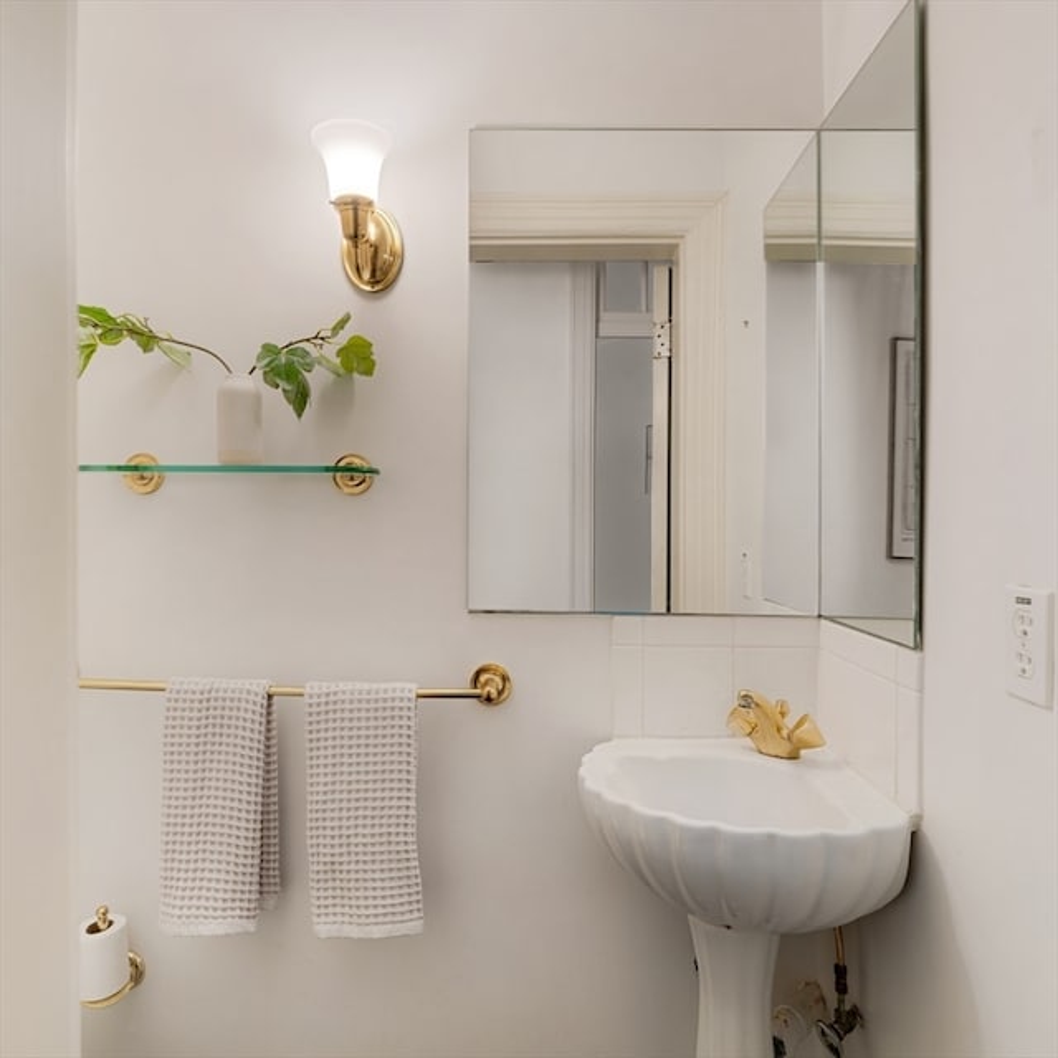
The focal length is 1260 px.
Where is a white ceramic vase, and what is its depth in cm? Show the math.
Pixel: (238, 420)
Edges: (238, 376), (240, 462)
Apparent size = √((240 - 238)² + (462 - 376)²) = 86 px
Real size ≈ 10.5 cm
Distance = focal length · real size / apparent size = 1260 · 10.5 / 86 = 153.8 cm
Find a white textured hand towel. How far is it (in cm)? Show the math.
Pixel: (364, 809)
Edges: (357, 683), (367, 934)
Apparent size = √((367 - 357)² + (934 - 683)²) = 251 px
Real size ≈ 30.4 cm
Distance = focal length · real size / apparent size = 1260 · 30.4 / 251 = 152.6 cm
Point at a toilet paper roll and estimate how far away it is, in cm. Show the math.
Pixel: (104, 957)
Edges: (98, 999), (111, 915)
Apparent size = √((111 - 98)² + (999 - 915)²) = 85 px
Real size ≈ 10.4 cm
Distance = focal length · real size / apparent size = 1260 · 10.4 / 85 = 154.2 cm
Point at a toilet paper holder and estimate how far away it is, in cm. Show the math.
Pixel: (133, 966)
Edges: (104, 905), (118, 999)
Apparent size = √((118 - 104)² + (999 - 905)²) = 95 px
Real size ≈ 12.1 cm
Distance = focal length · real size / apparent size = 1260 · 12.1 / 95 = 160.5 cm
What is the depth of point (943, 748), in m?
1.280
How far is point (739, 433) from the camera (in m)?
1.575
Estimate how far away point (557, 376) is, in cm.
158.2
